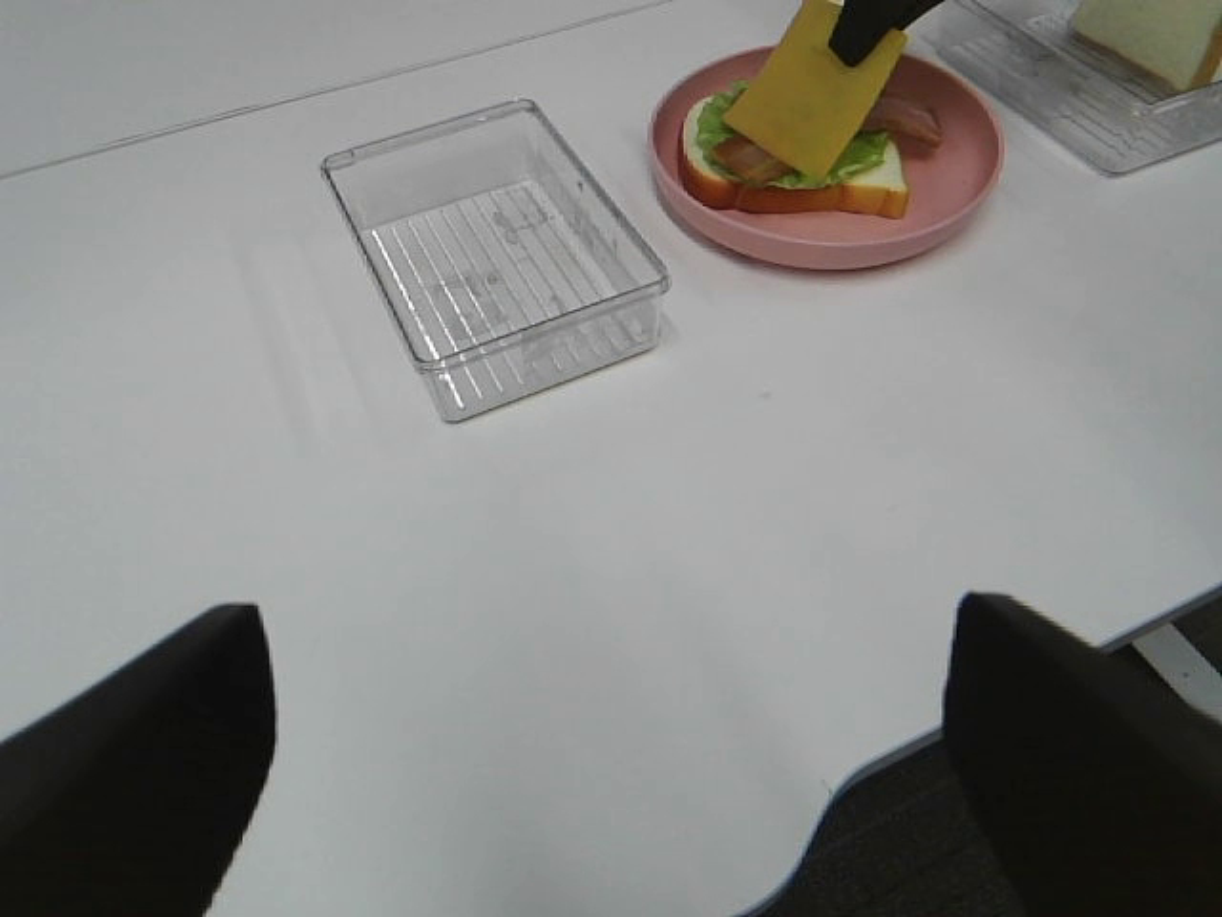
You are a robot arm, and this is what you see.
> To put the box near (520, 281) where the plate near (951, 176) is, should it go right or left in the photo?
Right.
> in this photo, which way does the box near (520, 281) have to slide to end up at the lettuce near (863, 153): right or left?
Right.
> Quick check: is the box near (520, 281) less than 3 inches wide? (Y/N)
N.
